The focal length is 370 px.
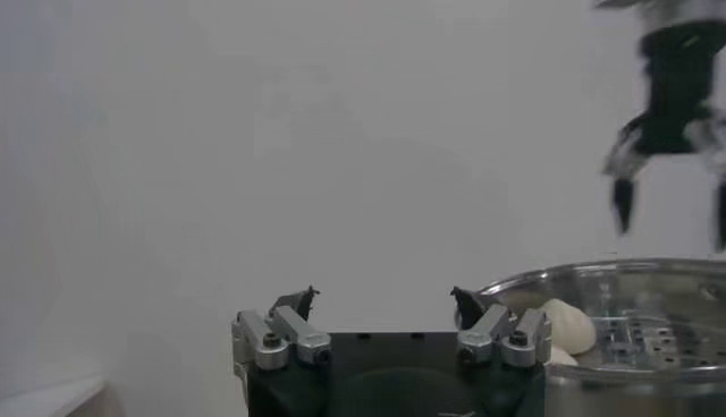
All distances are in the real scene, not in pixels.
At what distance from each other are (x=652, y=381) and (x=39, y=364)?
89.3 centimetres

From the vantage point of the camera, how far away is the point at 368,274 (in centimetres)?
67.3

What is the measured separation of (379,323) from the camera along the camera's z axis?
683mm

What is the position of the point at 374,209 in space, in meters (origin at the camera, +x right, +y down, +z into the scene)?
(0.018, -0.002, 0.661)

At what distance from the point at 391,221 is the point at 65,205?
56.7 centimetres

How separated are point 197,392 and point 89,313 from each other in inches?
9.44

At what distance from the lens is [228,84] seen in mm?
631

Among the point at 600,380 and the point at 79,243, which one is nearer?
the point at 600,380

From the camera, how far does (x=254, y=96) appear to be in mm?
635

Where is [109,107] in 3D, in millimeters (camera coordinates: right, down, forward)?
(-434, -175, 628)

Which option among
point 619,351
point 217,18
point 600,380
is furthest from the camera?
point 217,18

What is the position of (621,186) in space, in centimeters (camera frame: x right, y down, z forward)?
(26.0, -2.4, 37.5)

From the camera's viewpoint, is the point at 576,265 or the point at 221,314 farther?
the point at 221,314

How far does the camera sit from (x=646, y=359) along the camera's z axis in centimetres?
37.8

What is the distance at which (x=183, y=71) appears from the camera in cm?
62.7

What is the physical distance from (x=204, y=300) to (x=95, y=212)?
241mm

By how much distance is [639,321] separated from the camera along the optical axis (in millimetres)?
427

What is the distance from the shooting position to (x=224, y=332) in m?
0.671

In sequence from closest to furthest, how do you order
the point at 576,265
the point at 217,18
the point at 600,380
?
the point at 600,380
the point at 576,265
the point at 217,18

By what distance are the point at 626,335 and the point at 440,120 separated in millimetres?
411

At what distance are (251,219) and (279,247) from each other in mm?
70

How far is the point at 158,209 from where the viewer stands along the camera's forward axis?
64.6 cm
